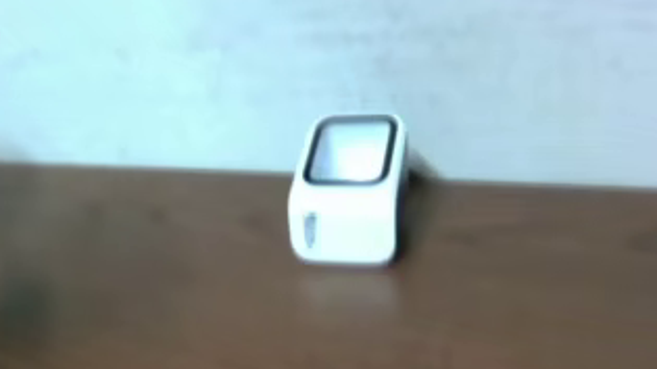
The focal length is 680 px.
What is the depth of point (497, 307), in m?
0.485
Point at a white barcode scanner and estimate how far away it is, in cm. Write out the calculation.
Location: (347, 186)
Edge pixels: (290, 189), (401, 189)
Size in pixels = 401 - 290 = 111 px
Physical size ≈ 8.7 cm
Depth = focal length * physical size / size in pixels = 680 * 8.7 / 111 = 53.3 cm
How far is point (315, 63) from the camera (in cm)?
63.3
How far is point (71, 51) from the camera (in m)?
0.744
